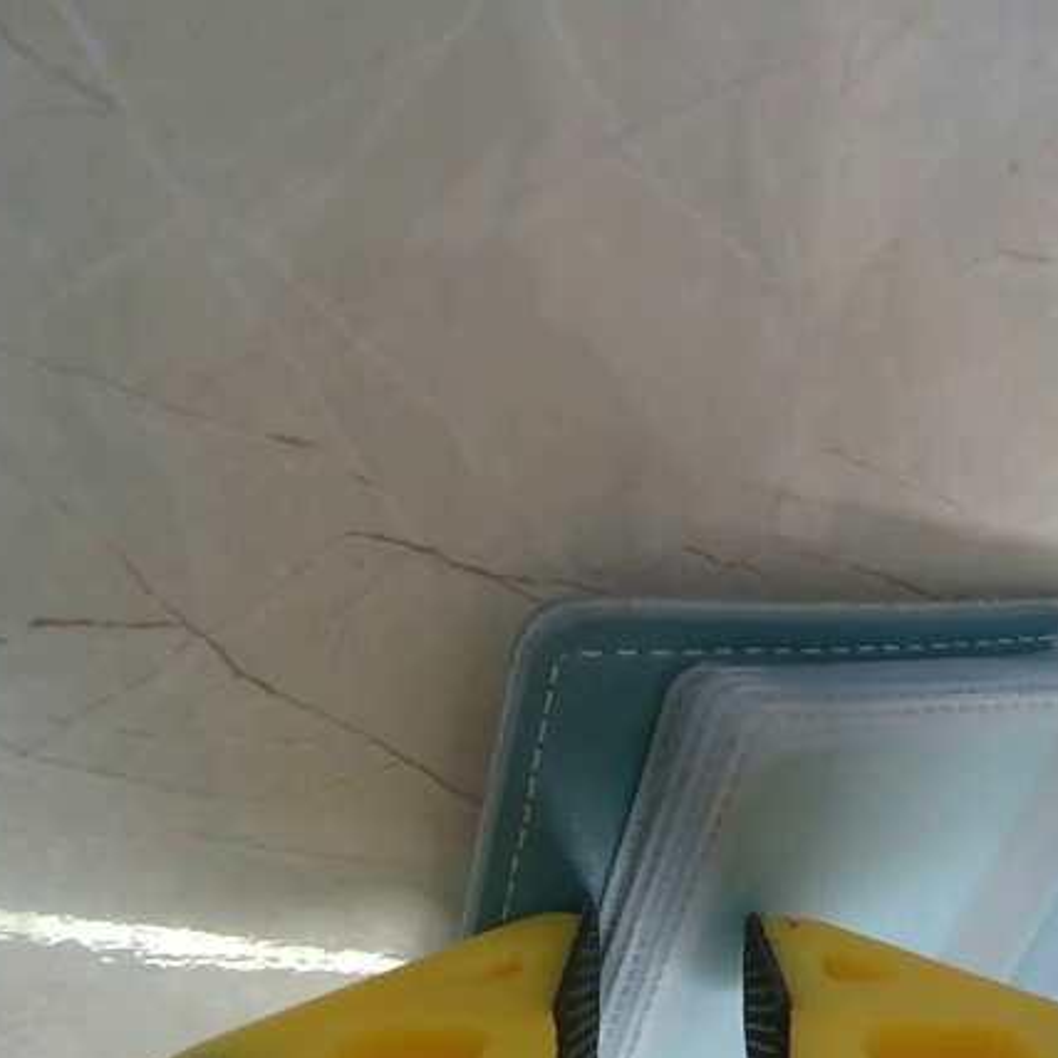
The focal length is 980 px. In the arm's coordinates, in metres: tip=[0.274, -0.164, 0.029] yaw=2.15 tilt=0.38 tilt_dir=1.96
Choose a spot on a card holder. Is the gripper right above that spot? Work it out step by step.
Card holder: pixel (880, 818)
Where the gripper would land: (674, 963)
Error right in the image ≈ 0.022 m
Error up in the image ≈ 0.011 m
Image right, in the arm's axes = (cos(yaw), sin(yaw)) = (cos(2.15), sin(2.15)) = (-0.547, 0.837)
Image up, in the arm's axes = (-sin(yaw), cos(yaw)) = (-0.837, -0.547)
Move = error right × image right + error up × image up = 0.022 × (-0.547, 0.837) + 0.011 × (-0.837, -0.547) = (-0.021, 0.012) m
Goal = tip + move = (0.274, -0.164) + (-0.021, 0.012) = (0.253, -0.152) m
Distance to move = √((-0.021)² + 0.012²) = 0.024 m
Lined up (within 0.02 m)? 0.024 ≥ 0.02, so no
